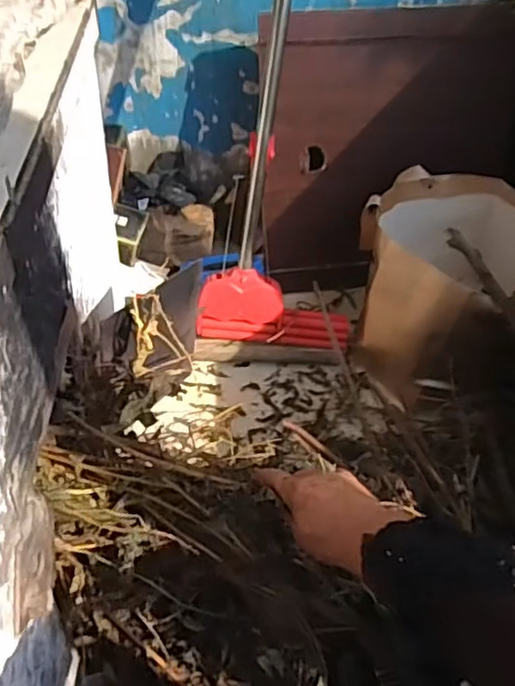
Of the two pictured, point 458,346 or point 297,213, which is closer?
point 458,346

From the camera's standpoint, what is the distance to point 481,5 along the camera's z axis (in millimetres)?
1081

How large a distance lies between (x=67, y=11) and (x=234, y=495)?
51.1 centimetres

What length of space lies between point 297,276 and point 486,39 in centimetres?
55.1

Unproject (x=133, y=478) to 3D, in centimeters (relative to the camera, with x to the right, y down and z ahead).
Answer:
(-11.8, 12.8, 61.3)

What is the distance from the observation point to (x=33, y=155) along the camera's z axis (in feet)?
1.55

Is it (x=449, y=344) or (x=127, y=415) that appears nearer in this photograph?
(x=127, y=415)

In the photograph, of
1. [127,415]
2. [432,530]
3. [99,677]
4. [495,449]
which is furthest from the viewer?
[495,449]

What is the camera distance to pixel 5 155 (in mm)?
451

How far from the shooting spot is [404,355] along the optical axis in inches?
39.85

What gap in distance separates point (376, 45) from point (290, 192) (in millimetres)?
303

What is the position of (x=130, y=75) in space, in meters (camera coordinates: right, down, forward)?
(-0.239, -0.507, 1.153)

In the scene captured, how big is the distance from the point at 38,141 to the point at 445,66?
2.929 feet

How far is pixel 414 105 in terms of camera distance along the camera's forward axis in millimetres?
1143

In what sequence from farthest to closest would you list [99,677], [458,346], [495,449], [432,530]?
[458,346]
[495,449]
[99,677]
[432,530]

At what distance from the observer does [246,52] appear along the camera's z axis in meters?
1.13

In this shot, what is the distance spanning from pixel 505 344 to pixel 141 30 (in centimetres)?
82.3

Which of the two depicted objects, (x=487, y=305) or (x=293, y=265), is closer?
(x=487, y=305)

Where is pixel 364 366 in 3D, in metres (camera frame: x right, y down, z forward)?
(0.181, 0.037, 1.073)

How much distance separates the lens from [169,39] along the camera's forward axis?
3.643 feet

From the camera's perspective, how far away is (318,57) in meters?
1.07

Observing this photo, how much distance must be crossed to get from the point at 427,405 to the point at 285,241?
15.88 inches

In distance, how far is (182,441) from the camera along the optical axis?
101.3 cm
